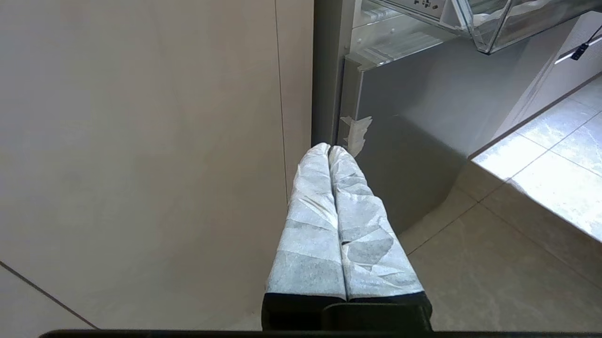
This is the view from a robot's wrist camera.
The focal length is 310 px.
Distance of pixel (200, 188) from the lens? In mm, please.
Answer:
492 millimeters
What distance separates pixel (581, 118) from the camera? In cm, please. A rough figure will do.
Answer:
148 centimeters
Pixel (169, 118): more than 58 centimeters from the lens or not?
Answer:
no
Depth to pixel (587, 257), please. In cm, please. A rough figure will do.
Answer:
97 centimeters
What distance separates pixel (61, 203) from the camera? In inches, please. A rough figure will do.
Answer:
14 inches
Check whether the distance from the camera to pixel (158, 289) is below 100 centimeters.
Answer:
yes
